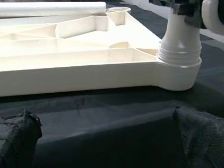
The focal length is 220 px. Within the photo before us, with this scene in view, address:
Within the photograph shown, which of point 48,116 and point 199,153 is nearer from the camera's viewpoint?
point 199,153

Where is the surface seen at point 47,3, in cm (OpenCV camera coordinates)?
(-14.2, -17.5, 46.9)

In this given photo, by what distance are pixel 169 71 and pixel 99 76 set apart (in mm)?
83

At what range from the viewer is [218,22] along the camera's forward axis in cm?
19.5

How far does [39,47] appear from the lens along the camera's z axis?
13.16 inches

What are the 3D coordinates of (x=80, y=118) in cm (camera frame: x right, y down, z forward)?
(-3.3, 3.7, 22.1)

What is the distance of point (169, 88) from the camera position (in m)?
0.268

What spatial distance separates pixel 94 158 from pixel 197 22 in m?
0.166

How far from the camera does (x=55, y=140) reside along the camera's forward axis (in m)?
0.192

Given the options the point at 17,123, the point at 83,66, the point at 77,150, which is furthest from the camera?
the point at 83,66

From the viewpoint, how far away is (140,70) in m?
0.264

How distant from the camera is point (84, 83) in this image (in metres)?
0.262

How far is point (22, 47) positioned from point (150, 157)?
0.248 meters

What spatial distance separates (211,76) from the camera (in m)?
0.309

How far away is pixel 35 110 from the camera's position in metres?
0.232

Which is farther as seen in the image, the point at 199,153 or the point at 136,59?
the point at 136,59

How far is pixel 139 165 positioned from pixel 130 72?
0.357 ft
